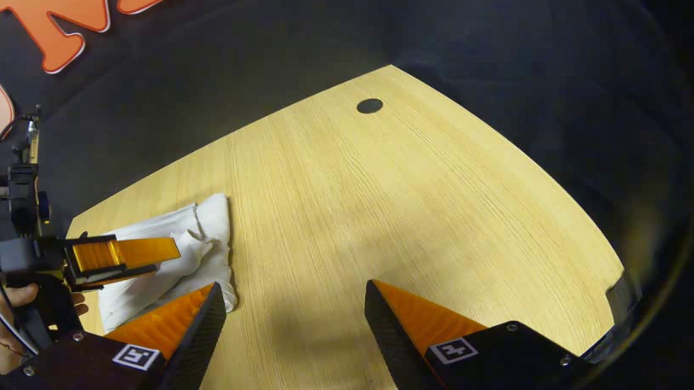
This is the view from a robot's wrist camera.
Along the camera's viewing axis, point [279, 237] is 38 cm out.
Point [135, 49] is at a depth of 32 cm.
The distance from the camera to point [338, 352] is 26 cm.
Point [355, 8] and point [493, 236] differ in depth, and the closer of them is point [493, 236].
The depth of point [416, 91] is 52 cm.
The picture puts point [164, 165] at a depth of 58 cm.
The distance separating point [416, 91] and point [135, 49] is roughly 57 cm.
